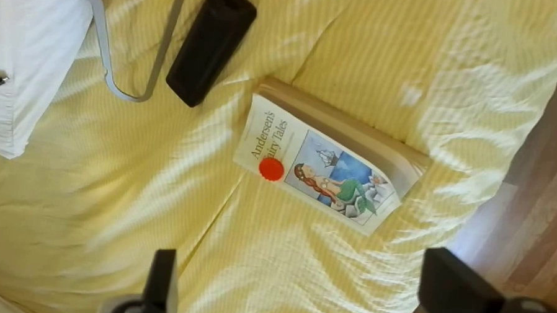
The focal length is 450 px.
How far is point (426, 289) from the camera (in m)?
0.158
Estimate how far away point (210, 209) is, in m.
0.693
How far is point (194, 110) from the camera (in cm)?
59.4
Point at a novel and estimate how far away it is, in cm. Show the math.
Pixel: (345, 167)
Endpoints: (248, 117), (401, 198)
Apparent span = sqrt((401 - 248)^2 + (198 - 117)^2) = 173 px
Physical span: about 19.4 cm
Depth = focal length * physical span / apparent span = 450 * 19.4 / 173 = 50.5 cm
